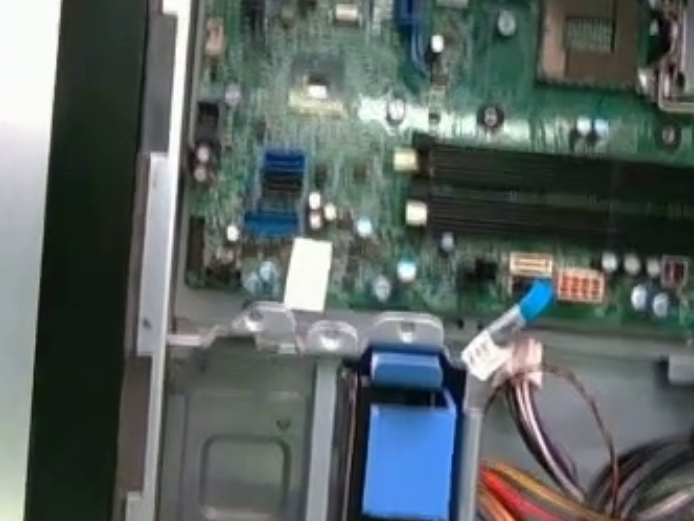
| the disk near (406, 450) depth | 7.7 inches |
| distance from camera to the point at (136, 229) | 7.3 inches |
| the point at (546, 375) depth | 13.8 inches |
